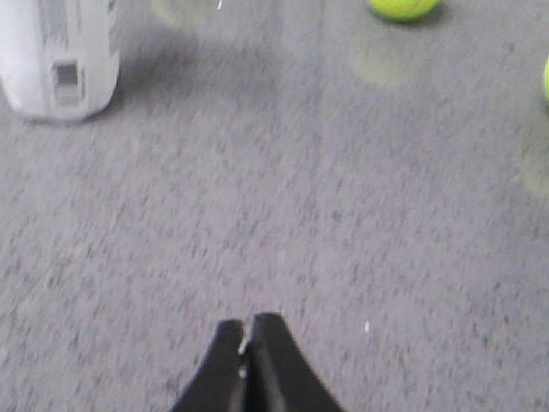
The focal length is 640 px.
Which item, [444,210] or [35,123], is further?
[35,123]

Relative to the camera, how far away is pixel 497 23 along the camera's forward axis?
55.1 centimetres

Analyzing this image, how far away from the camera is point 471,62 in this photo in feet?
1.63

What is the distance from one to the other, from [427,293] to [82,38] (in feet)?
0.78

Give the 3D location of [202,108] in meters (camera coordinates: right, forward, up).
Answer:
(-0.048, 0.423, 0.065)

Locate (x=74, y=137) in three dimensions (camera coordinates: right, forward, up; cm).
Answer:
(-12.2, 38.6, 4.2)

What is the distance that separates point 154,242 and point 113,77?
129 mm

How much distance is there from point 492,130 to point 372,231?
0.454ft

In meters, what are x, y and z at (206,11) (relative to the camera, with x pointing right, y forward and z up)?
(-0.057, 0.532, 0.164)

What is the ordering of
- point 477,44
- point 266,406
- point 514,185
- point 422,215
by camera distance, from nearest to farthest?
point 266,406, point 422,215, point 514,185, point 477,44

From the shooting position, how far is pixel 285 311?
300 mm

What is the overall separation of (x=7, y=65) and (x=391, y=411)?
285 mm

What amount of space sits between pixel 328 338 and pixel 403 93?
226 millimetres

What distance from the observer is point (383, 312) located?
304 millimetres

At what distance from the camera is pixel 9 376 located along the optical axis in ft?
0.86

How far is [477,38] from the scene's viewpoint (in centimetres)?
52.7

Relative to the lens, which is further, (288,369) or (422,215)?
(422,215)

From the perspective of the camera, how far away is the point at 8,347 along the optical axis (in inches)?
10.75

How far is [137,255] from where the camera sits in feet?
1.05

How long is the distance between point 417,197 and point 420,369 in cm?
11.7

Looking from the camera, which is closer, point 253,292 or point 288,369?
point 288,369

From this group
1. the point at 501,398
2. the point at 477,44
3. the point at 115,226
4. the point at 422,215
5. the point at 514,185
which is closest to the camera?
the point at 501,398

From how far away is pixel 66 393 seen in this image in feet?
0.85
